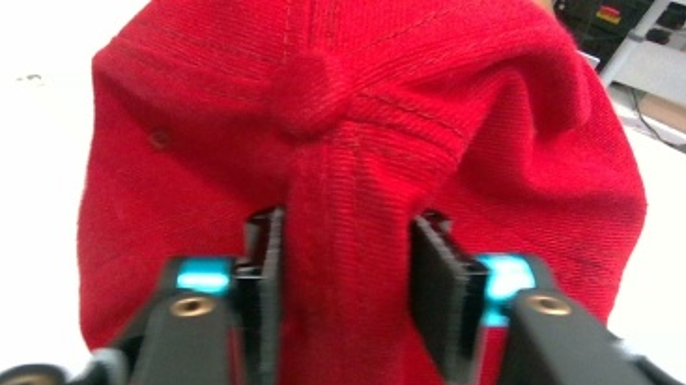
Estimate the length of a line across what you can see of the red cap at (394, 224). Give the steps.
Real size ≈ 15.4 cm
Endpoints: (81, 224), (640, 224)
Size in pixels = 640 - 81 = 559 px
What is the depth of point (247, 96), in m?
0.091
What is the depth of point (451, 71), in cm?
9.5
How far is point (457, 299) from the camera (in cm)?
7.2
